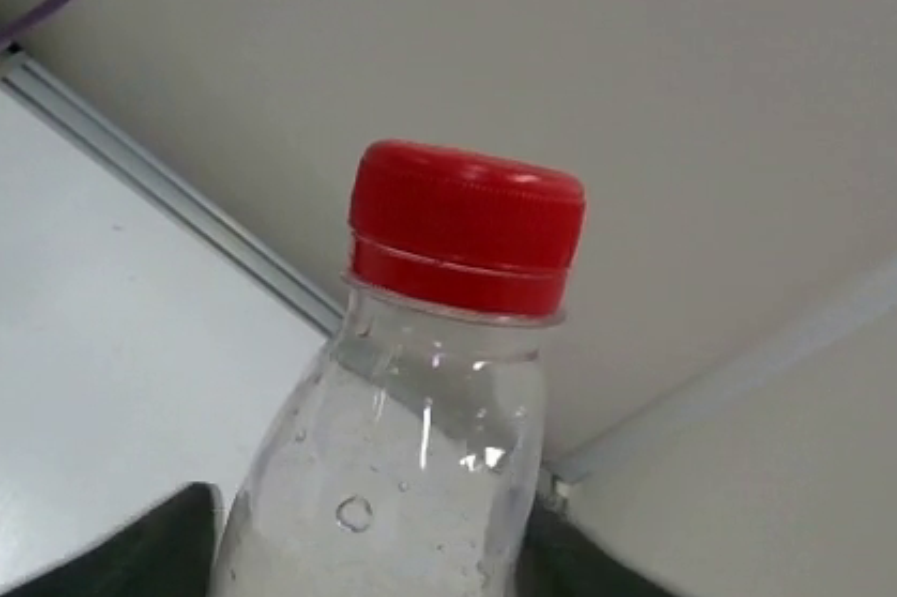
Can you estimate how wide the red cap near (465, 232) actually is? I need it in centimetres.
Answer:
1.9
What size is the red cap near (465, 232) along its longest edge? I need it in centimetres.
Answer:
3.0
